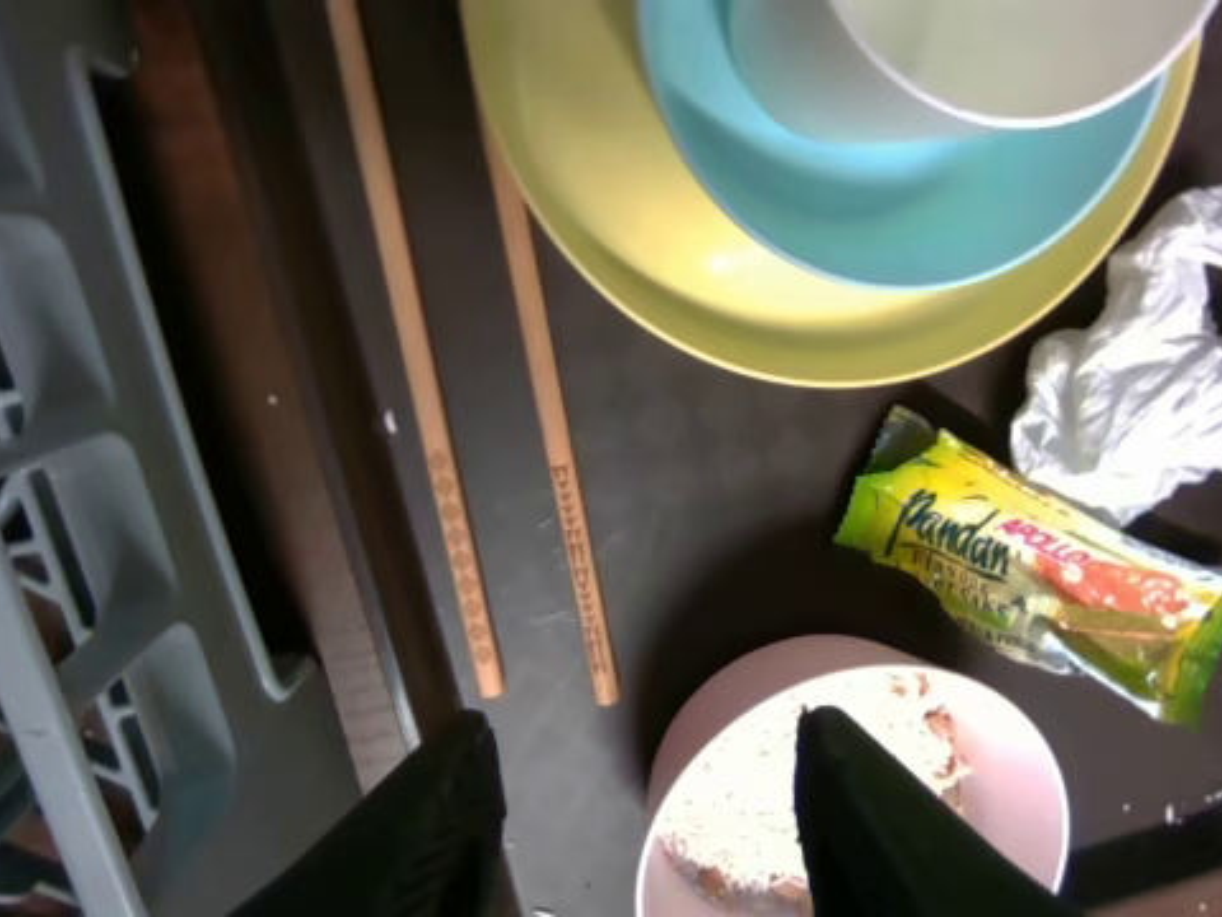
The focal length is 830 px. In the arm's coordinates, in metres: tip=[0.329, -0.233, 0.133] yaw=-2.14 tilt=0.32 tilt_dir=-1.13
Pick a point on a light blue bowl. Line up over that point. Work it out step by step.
Light blue bowl: at (922, 215)
Spot straight below the gripper: (549, 491)
Gap right in the image ~ 0.094 m
Gap up in the image ~ 0.074 m
Image right, in the arm's axes = (cos(yaw), sin(yaw)) = (cos(-2.14), sin(-2.14)) = (-0.539, -0.842)
Image up, in the arm's axes = (-sin(yaw), cos(yaw)) = (0.842, -0.539)
Move = gap right * image right + gap up * image up = 0.094 * (-0.539, -0.842) + 0.074 * (0.842, -0.539) = (0.012, -0.119) m
Target = tip + move = (0.329, -0.233) + (0.012, -0.119) = (0.341, -0.352) m
Length of the move = sqrt(0.012**2 + (-0.119)**2) = 0.120 m
Lined up to begin with (within 0.02 m)? 0.120 >= 0.02, so no
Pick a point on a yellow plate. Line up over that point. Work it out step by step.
Yellow plate: at (787, 327)
Spot straight below the gripper: (549, 491)
Gap right in the image ~ 0.065 m
Gap up in the image ~ 0.045 m
Image right, in the arm's axes = (cos(yaw), sin(yaw)) = (cos(-2.14), sin(-2.14)) = (-0.539, -0.842)
Image up, in the arm's axes = (-sin(yaw), cos(yaw)) = (0.842, -0.539)
Move = gap right * image right + gap up * image up = 0.065 * (-0.539, -0.842) + 0.045 * (0.842, -0.539) = (0.003, -0.079) m
Target = tip + move = (0.329, -0.233) + (0.003, -0.079) = (0.332, -0.312) m
Length of the move = sqrt(0.003**2 + (-0.079)**2) = 0.079 m
Lined up to begin with (within 0.02 m)? 0.079 >= 0.02, so no
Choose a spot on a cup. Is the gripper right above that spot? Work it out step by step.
Cup: at (871, 72)
Spot straight below the gripper: (549, 491)
Gap right in the image ~ 0.048 m
Gap up in the image ~ 0.089 m
Image right, in the arm's axes = (cos(yaw), sin(yaw)) = (cos(-2.14), sin(-2.14)) = (-0.539, -0.842)
Image up, in the arm's axes = (-sin(yaw), cos(yaw)) = (0.842, -0.539)
Move = gap right * image right + gap up * image up = 0.048 * (-0.539, -0.842) + 0.089 * (0.842, -0.539) = (0.049, -0.088) m
Target = tip + move = (0.329, -0.233) + (0.049, -0.088) = (0.378, -0.321) m
Length of the move = sqrt(0.049**2 + (-0.088)**2) = 0.101 m
Lined up (within 0.02 m)? 0.101 >= 0.02, so no
